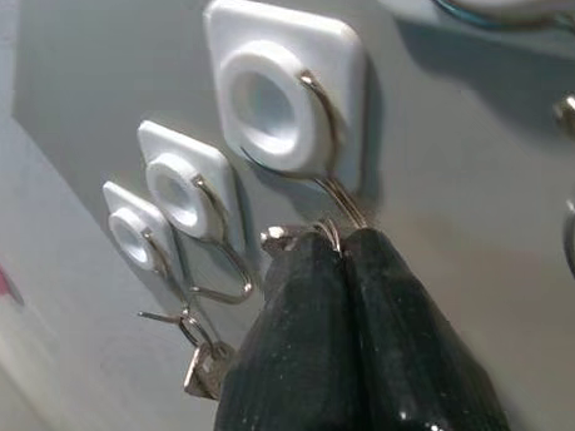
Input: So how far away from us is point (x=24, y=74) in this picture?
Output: About 0.220 m from the camera.
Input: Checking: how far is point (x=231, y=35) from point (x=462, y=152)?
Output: Around 0.057 m.
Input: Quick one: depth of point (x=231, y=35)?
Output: Somewhere near 0.114 m.
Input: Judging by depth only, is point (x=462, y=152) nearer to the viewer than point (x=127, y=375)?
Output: yes
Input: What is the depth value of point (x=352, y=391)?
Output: Its depth is about 0.061 m.
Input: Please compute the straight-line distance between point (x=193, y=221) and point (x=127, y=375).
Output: My estimate is 0.289 m.
